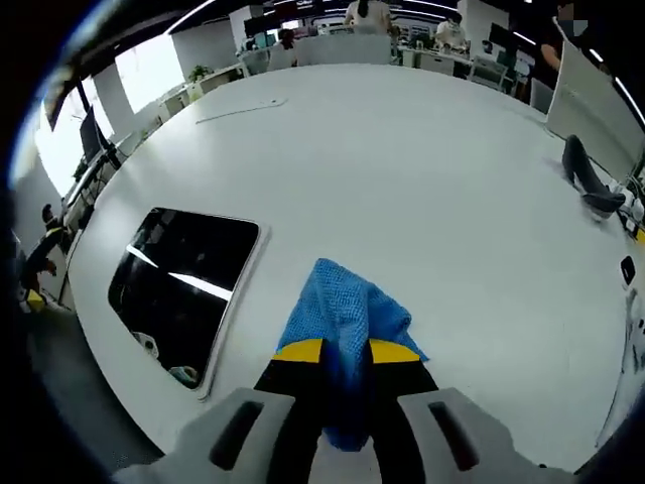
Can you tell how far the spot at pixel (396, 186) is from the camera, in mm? Roughly 200mm from the viewpoint.
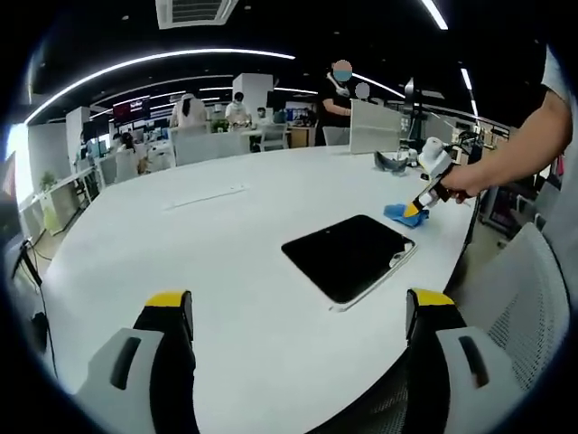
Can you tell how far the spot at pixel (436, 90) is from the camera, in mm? Roughly 3381mm from the viewpoint.
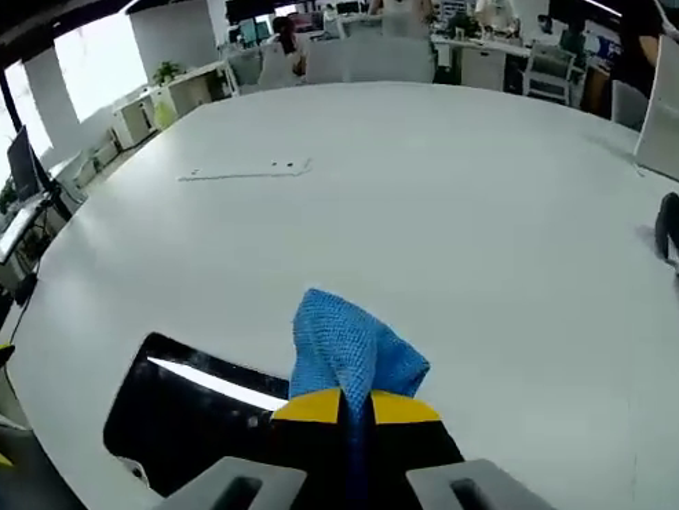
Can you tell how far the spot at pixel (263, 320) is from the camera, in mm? Roughly 284mm from the viewpoint.
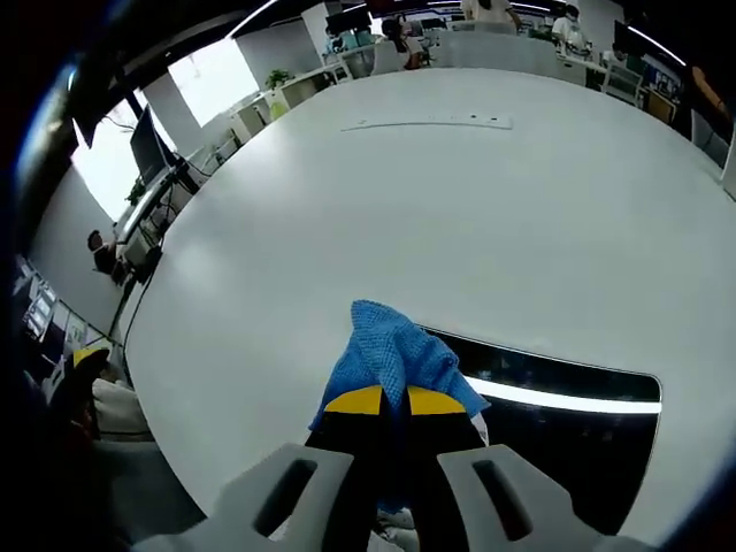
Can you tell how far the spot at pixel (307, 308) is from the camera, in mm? Roughly 190mm from the viewpoint.
